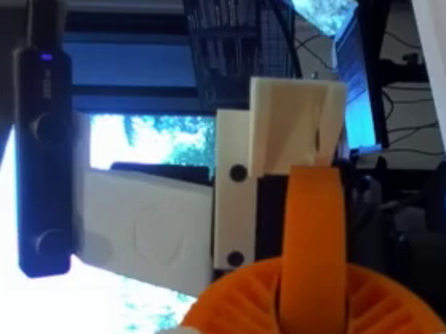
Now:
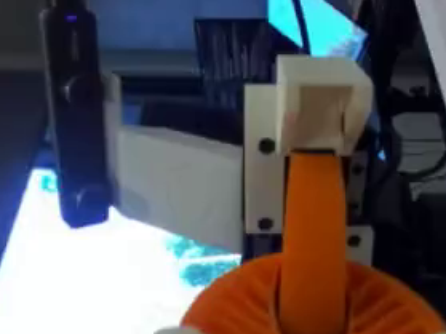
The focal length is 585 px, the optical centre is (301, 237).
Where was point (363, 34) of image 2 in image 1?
[354, 2]
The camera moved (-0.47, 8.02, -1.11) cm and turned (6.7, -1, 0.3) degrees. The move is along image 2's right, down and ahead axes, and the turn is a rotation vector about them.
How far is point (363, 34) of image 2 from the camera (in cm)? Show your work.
Same point in image 1: (354, 2)
Lens distortion: small
Corrected for the turn = (354, 2) rotated by (-6.7, 1, -0.3) degrees = (361, 78)
Disparity in y = 78 - 34 = 44 px
Pixels from centre = 78 - 237 = -159 px
Depth = (focal length · move down - pixels from centre · move ahead) / disparity = (585 · 8.02 - (-159) · (-1.11)) / 44 = (4691.7 - 176.49) / 44 = 4515.21 / 44 = 102.6 cm
